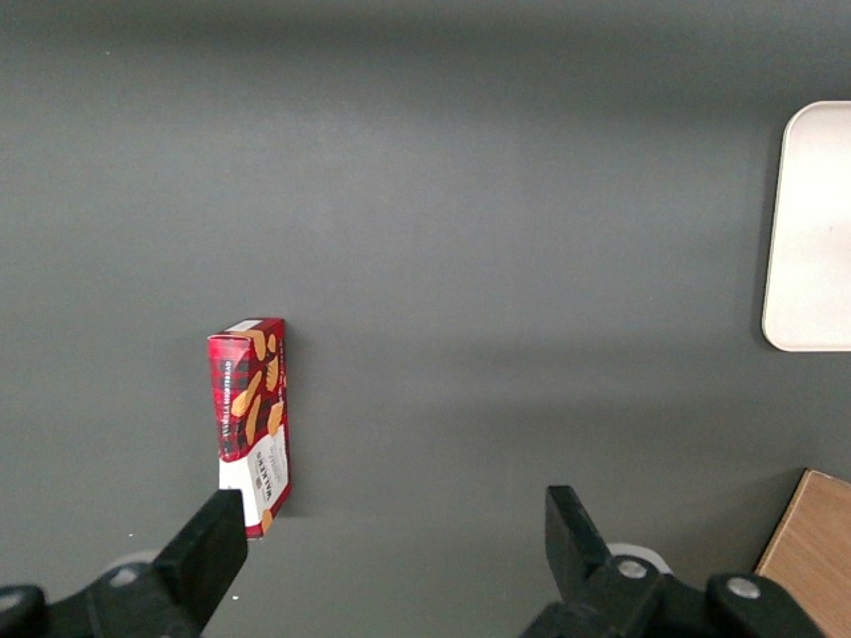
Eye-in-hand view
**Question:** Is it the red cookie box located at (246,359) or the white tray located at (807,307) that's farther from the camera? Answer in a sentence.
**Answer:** Of the pair the red cookie box located at (246,359) and the white tray located at (807,307), the one farther out is the white tray.

